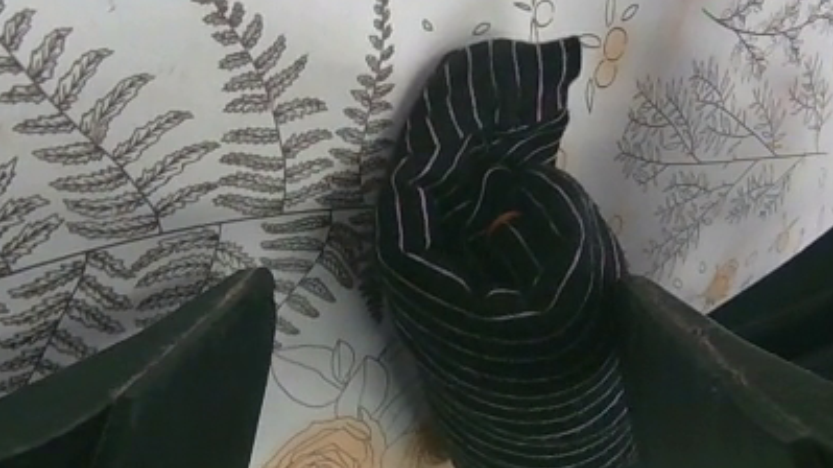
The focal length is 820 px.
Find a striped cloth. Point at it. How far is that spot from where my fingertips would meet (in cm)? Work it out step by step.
Where the fingertips would meet: at (441, 292), depth ≈ 14.9 cm
Striped cloth: at (500, 260), depth ≈ 17.0 cm
Ahead = object depth − fingertip depth = 17.0 − 14.9 = 2.1 cm
Right of the fingertips ≈ 1.2 cm
Down from the fingertips ≈ -0.4 cm
Distance = √(ahead² + right² + down²) = √(2.1² + 1.2² + (-0.4)²) = 2.5 cm
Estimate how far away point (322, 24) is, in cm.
15.2
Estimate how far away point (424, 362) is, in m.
0.177
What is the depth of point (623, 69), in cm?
22.2
